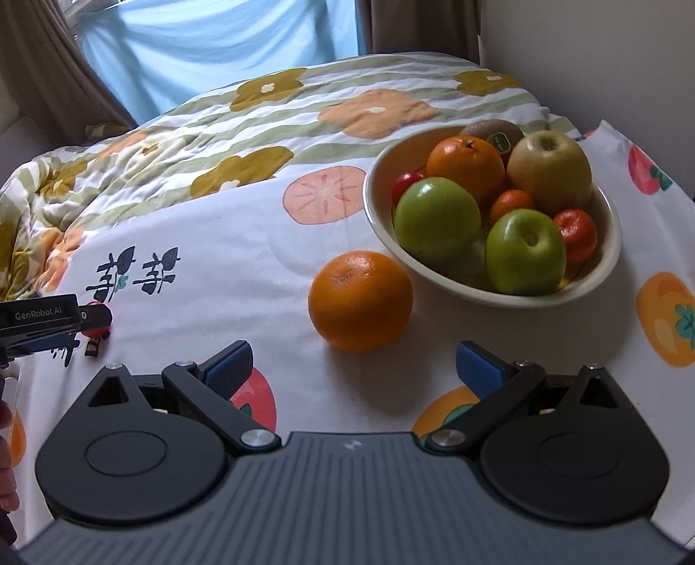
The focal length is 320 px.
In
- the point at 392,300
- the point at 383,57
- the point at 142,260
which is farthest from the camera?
the point at 383,57

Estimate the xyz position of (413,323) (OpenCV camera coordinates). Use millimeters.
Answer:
(38, 33, 194)

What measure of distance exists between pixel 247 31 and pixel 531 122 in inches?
48.74

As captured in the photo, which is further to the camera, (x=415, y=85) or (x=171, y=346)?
(x=415, y=85)

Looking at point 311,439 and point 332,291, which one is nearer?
point 311,439

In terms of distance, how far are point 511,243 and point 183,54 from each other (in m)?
1.600

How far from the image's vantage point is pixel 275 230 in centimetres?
26.4

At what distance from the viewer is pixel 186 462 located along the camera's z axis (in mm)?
45

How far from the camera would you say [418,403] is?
16.4 cm

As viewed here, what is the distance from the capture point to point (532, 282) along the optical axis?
0.513ft

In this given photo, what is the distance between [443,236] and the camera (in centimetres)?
18.1

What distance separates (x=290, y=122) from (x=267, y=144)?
11.1cm

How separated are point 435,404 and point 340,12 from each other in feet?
5.130

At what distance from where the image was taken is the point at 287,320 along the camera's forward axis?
0.683 feet

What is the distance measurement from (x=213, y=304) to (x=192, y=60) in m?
1.483

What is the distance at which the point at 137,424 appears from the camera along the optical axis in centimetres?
5.2

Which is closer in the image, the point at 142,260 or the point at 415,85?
the point at 142,260

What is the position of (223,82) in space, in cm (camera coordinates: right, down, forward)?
(-60.1, -87.4, 125.5)

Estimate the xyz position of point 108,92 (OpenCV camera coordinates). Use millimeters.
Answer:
(-1174, -852, 1050)

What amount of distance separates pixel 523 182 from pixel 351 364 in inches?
6.89

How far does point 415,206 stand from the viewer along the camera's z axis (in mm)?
187

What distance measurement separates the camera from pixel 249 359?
120 mm

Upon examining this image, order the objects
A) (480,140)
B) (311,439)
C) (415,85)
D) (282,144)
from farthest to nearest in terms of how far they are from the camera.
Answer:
(415,85)
(282,144)
(480,140)
(311,439)
